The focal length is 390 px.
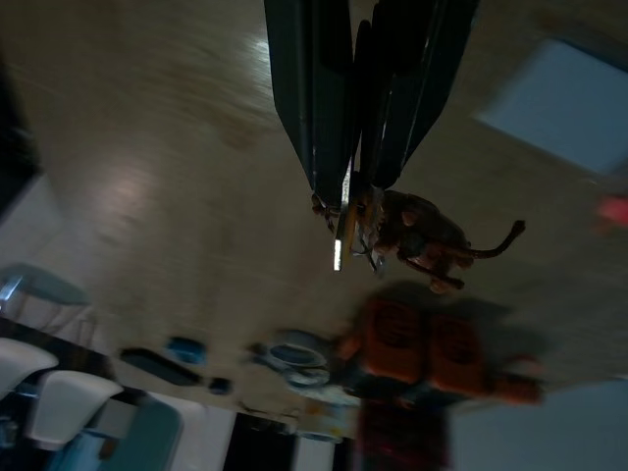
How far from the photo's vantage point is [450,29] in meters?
0.060

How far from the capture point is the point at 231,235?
34.4 centimetres

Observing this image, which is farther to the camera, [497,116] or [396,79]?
[497,116]

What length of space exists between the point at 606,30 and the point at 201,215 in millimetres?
278

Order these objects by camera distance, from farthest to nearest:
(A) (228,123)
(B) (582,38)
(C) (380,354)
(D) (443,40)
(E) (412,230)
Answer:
1. (C) (380,354)
2. (A) (228,123)
3. (B) (582,38)
4. (E) (412,230)
5. (D) (443,40)

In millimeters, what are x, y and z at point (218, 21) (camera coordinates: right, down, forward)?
(-45, -104, 182)

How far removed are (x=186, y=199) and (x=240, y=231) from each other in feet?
0.170

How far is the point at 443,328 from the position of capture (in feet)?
1.314

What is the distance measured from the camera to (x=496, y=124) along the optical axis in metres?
0.193

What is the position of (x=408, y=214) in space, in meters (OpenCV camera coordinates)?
(0.025, -0.007, 0.103)

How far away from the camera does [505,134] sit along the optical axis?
7.77 inches

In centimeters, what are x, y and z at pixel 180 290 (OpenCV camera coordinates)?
(-16.1, 5.9, 46.6)

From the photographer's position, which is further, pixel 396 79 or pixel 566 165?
pixel 566 165

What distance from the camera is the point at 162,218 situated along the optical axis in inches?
13.48

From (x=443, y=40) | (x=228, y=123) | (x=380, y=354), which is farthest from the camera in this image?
(x=380, y=354)

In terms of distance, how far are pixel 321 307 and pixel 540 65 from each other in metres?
0.321

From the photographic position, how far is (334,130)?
7.2cm

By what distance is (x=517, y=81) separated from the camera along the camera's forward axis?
0.174 m

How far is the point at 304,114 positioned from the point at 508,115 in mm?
157

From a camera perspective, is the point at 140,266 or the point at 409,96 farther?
the point at 140,266

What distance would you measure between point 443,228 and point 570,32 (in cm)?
11.8

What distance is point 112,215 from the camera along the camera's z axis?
355 mm

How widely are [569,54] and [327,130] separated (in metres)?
0.151
